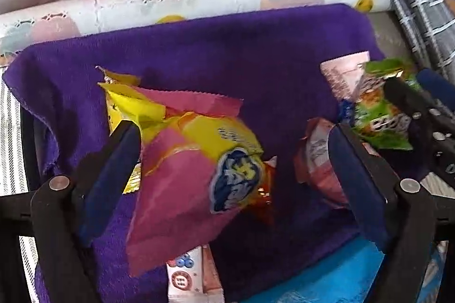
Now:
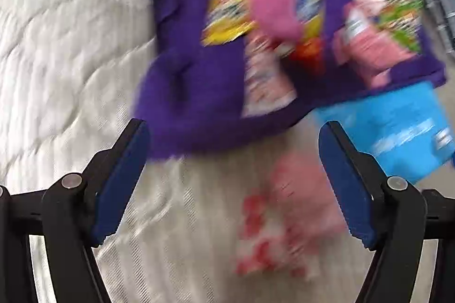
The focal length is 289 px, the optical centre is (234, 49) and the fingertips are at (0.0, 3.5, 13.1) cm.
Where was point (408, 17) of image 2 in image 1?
[395, 115]
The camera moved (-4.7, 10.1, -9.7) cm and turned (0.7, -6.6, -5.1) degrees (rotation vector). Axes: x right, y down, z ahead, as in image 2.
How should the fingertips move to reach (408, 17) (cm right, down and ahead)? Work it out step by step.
Same point in image 1: (395, 115)
Lens distortion: too large to triangulate
Depth by eye ≈ 28.3 cm
Right of the camera ≈ 19.8 cm
Down from the camera ≈ -3.7 cm
Offset = (right, down, depth) - fingertips = (19.8, -3.7, 28.3) - (0.0, 3.5, 13.1) = (19.8, -7.2, 15.2) cm
Is that point where the fingertips would close? no
